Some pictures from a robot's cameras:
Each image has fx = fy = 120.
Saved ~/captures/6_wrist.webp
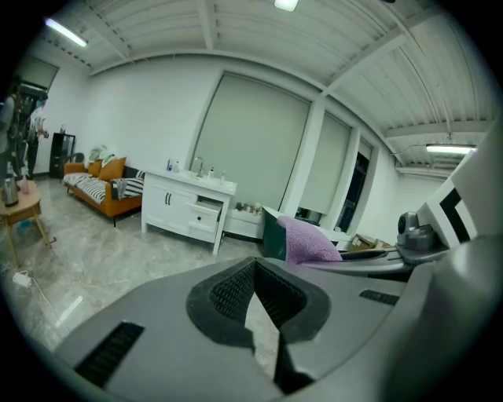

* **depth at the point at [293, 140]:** 173cm.
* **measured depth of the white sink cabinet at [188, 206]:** 92cm.
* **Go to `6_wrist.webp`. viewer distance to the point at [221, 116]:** 152cm.
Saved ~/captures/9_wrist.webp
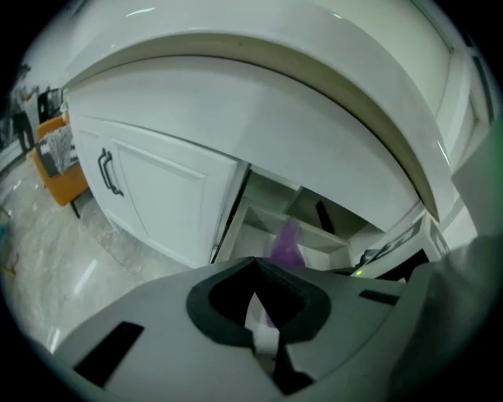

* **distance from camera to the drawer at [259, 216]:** 20cm.
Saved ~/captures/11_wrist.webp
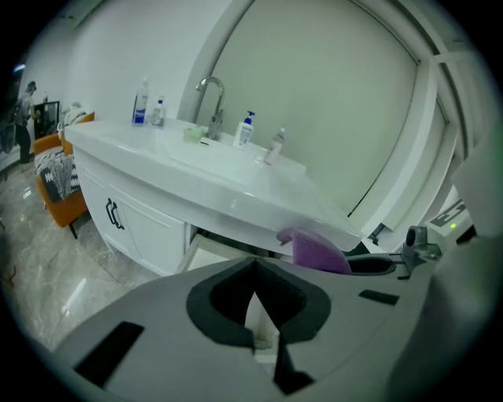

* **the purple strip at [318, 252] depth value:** 11cm.
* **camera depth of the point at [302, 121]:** 64cm.
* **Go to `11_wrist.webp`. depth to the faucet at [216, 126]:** 47cm.
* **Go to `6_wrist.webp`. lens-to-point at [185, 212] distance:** 112cm.
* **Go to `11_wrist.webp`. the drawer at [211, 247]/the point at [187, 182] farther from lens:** The drawer at [211, 247].
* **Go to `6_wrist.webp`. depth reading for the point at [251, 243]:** 174cm.
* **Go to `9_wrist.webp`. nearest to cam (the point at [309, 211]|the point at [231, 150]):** The point at [231, 150].
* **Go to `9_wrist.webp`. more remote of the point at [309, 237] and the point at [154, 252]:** The point at [154, 252].
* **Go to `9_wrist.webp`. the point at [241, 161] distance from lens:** 13cm.
